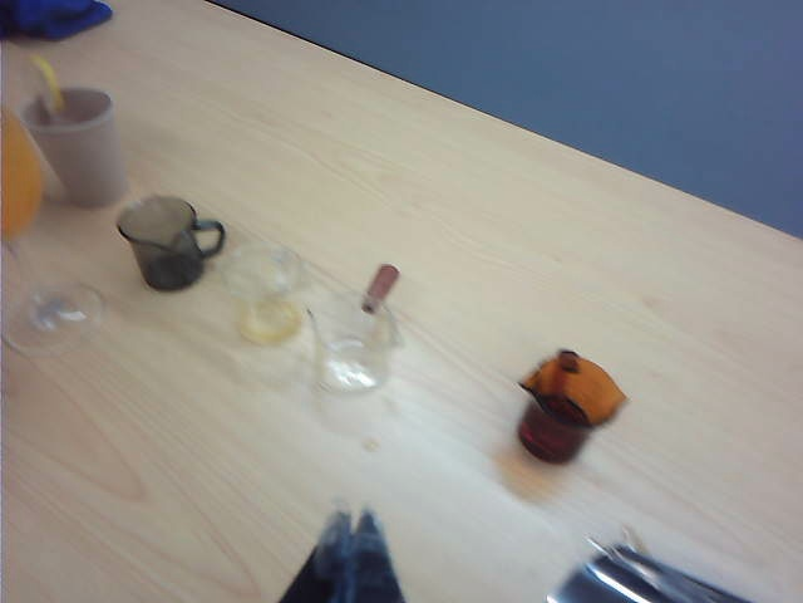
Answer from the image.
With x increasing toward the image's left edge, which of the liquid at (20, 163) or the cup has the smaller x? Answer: the cup
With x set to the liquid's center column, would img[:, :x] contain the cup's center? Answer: no
